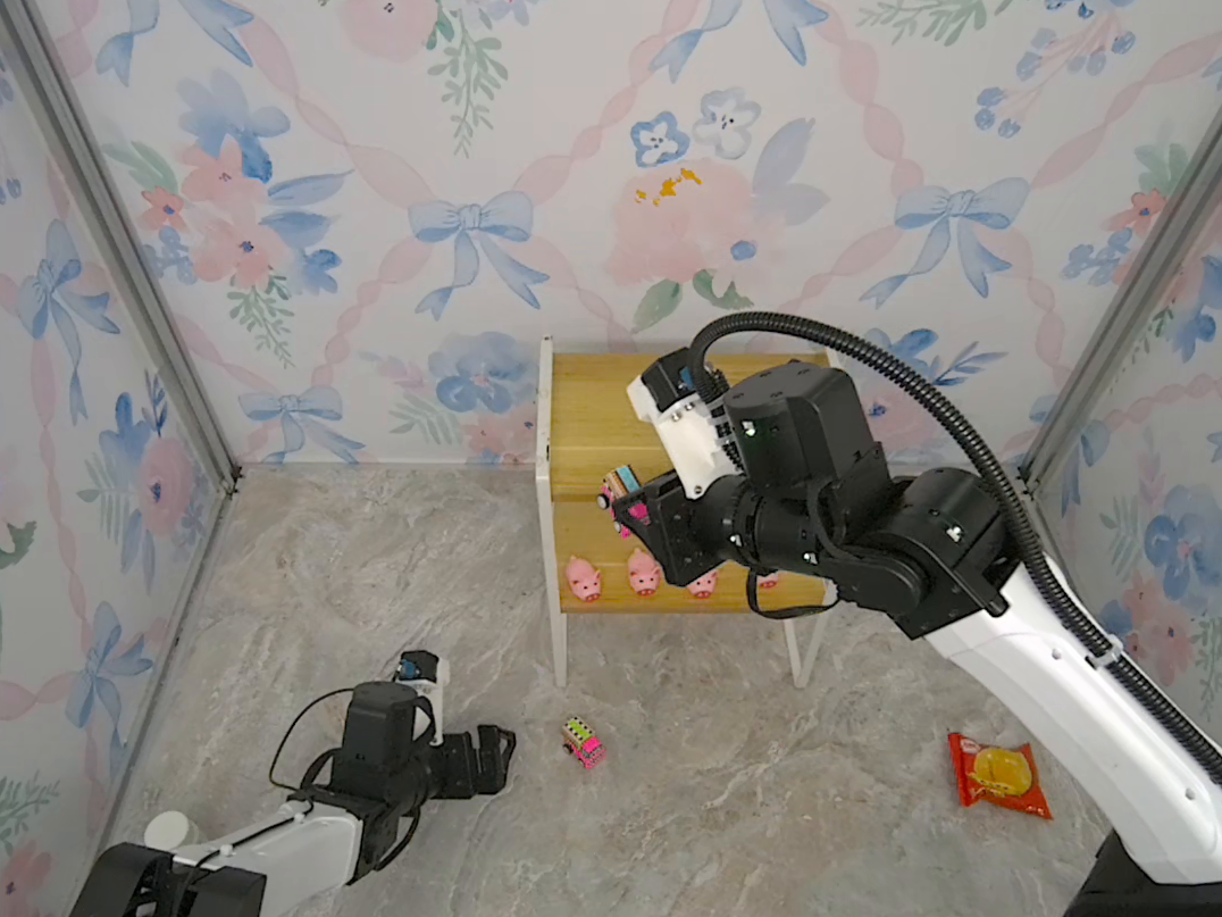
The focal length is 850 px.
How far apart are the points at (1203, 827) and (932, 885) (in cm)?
49.4
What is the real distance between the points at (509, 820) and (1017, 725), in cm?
58.7
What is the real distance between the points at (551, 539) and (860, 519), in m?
0.36
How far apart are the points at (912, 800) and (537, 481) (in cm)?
54.5
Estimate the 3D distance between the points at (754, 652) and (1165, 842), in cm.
61.4
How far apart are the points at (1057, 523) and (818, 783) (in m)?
0.59
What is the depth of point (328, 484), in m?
1.22
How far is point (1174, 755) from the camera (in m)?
0.42
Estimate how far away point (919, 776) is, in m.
0.94
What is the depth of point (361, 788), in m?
0.72
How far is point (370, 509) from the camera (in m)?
1.18
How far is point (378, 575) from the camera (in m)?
1.11
